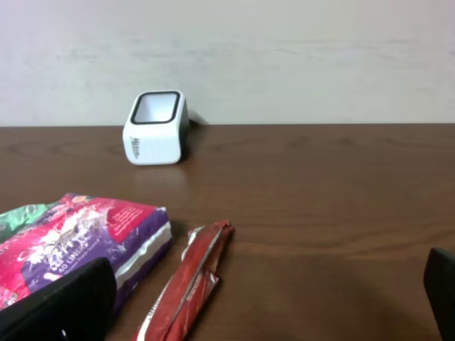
If the pink-and-purple packet @ column 92, row 227 should be pushed away from the teal packet @ column 4, row 225, do the fingers go on its right or left side in the camera image?
left

Would the pink-and-purple packet @ column 92, row 227 mostly fit inside a crop of the image's right half?
no

